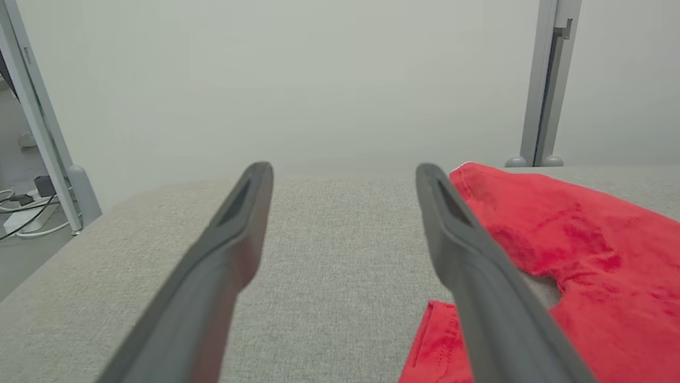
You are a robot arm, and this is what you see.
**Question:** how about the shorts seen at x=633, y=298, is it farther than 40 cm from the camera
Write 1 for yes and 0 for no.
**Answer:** 0

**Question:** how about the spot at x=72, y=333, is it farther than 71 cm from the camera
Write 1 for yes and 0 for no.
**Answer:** 0

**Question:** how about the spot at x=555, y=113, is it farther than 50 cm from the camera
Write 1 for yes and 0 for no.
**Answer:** 1

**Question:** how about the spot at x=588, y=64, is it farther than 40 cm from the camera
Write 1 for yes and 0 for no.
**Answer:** 1

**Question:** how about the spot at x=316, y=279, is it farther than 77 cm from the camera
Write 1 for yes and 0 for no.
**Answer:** 0

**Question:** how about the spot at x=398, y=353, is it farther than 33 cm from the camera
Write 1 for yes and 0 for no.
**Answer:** 0

